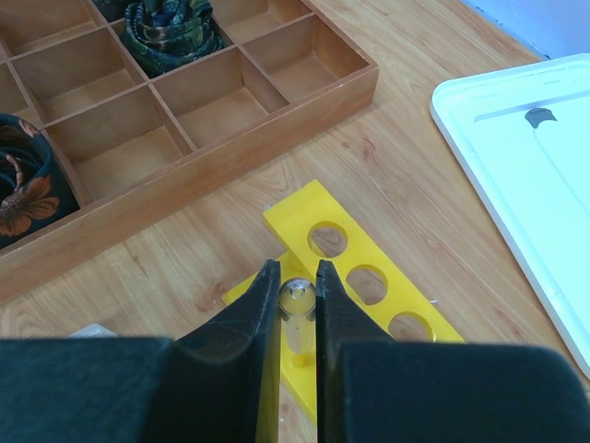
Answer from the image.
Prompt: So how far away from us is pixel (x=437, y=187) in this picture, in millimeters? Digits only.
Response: 336

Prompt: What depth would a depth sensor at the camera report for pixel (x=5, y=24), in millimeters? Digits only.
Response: 386

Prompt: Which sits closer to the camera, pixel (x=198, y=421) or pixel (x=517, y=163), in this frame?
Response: pixel (x=198, y=421)

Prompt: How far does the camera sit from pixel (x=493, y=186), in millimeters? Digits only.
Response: 325

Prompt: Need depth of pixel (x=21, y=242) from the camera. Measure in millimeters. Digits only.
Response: 257

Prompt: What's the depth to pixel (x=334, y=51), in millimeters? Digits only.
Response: 373

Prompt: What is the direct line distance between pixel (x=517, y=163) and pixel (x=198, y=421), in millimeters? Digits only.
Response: 370

